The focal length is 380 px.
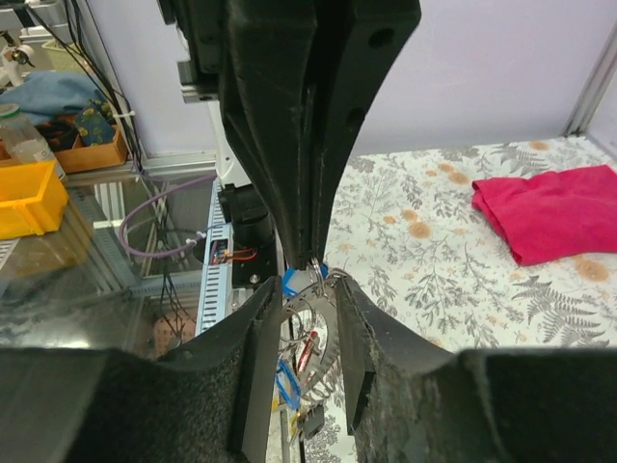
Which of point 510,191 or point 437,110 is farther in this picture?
point 437,110

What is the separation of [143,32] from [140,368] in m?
0.79

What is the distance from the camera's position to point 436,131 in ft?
2.88

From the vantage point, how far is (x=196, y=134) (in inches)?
32.38

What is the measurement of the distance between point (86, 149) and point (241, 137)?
754 millimetres

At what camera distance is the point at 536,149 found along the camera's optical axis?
32.20 inches

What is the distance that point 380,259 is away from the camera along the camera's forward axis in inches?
23.78

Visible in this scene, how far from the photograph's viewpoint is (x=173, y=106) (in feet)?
2.53

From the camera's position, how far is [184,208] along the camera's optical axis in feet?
2.35

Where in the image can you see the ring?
[315,323]

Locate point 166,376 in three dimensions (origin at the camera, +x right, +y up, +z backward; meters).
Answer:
(-0.016, -0.015, -0.041)

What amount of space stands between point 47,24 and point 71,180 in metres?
0.29

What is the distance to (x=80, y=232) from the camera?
2.202 ft

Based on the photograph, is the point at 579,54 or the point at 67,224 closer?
the point at 67,224

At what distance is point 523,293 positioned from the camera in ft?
1.80

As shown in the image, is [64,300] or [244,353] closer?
[244,353]

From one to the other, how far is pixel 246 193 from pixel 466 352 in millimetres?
498

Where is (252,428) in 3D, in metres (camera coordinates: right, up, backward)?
(-0.012, -0.039, -0.075)
